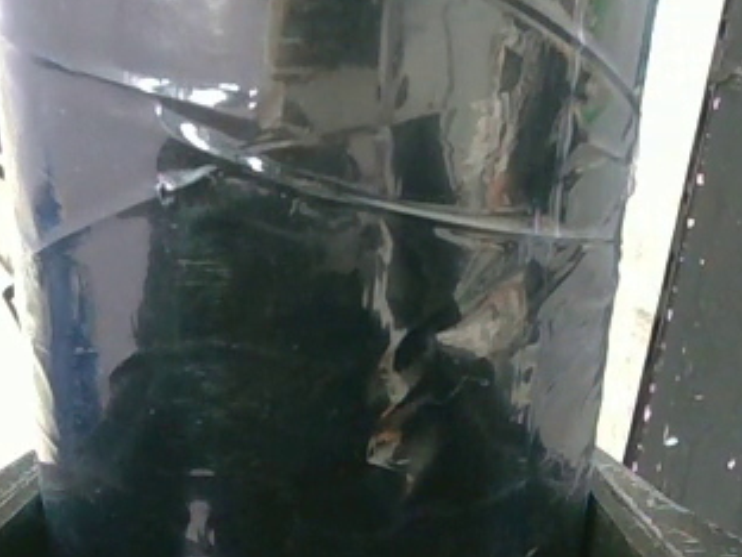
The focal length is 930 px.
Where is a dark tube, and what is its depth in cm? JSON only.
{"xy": [324, 1], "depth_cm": 7.1}
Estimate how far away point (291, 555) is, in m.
0.086
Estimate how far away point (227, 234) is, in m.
0.076
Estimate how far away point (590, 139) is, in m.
0.084
